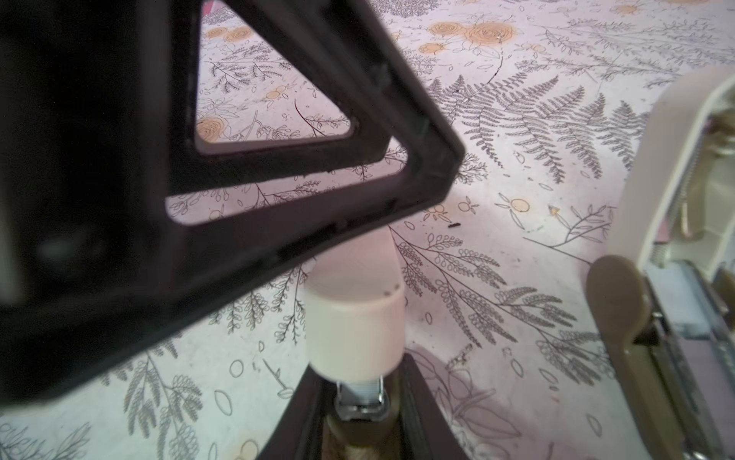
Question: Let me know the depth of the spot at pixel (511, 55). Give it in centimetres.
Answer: about 21.2 cm

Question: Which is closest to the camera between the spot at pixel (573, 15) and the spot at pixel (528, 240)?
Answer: the spot at pixel (528, 240)

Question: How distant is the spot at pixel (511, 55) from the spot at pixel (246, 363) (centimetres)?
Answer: about 27.2 cm

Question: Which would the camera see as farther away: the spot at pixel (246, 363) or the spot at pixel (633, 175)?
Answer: the spot at pixel (246, 363)

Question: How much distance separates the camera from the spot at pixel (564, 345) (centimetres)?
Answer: about 9.7 cm

